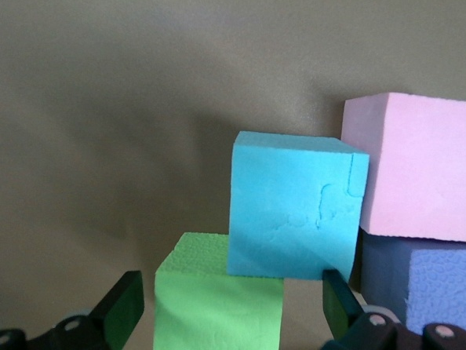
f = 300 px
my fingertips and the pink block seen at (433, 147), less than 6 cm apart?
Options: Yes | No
No
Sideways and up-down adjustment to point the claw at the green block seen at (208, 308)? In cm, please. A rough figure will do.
Left: 1 cm / down: 0 cm
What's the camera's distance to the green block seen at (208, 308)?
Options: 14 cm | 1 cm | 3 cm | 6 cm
14 cm
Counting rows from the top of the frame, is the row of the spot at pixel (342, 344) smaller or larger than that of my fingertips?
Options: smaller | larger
larger
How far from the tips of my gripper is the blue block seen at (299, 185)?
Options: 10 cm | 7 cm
7 cm
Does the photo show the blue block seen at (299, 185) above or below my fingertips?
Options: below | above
above
